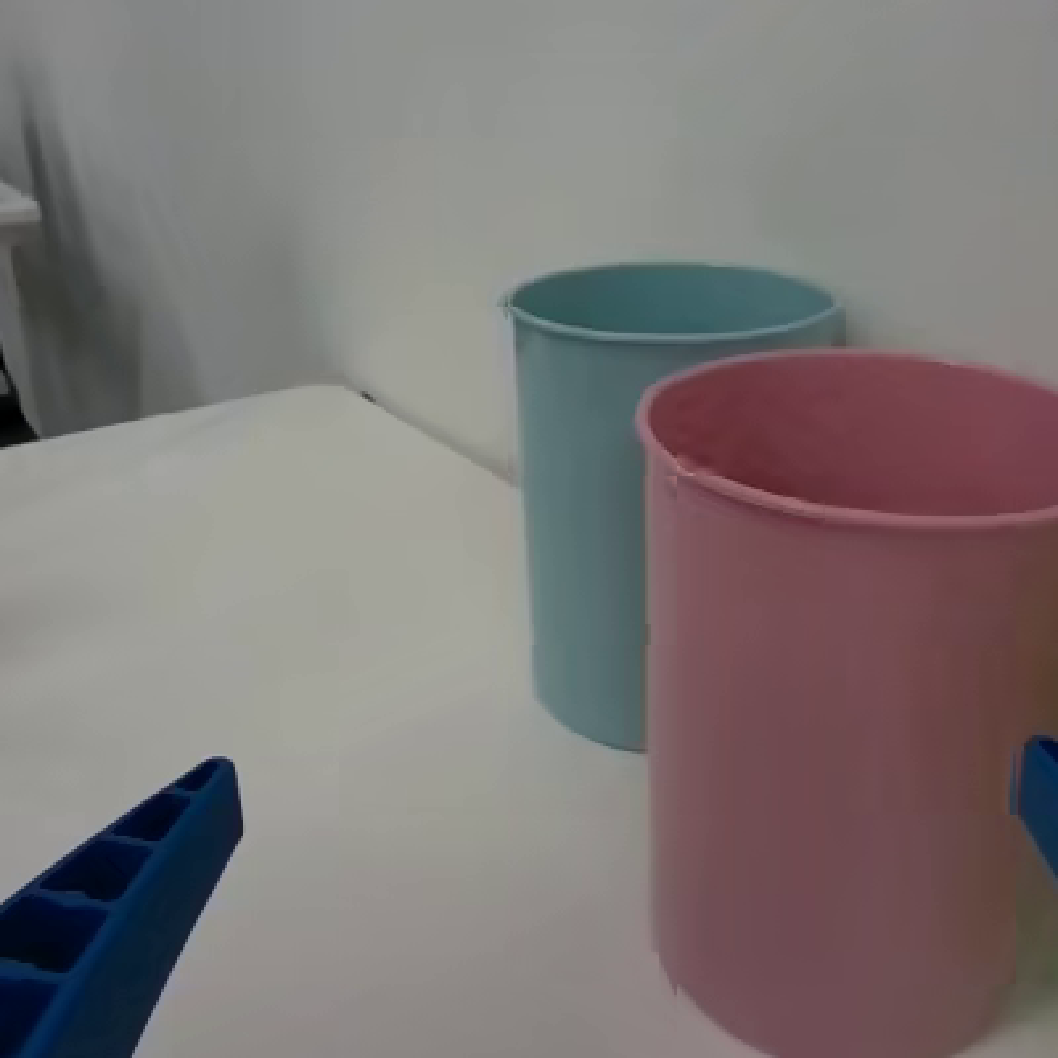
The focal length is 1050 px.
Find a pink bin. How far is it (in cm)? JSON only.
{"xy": [871, 702], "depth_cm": 30.3}
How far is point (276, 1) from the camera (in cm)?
98.6
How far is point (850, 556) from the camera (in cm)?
28.3
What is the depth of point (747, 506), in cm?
29.3
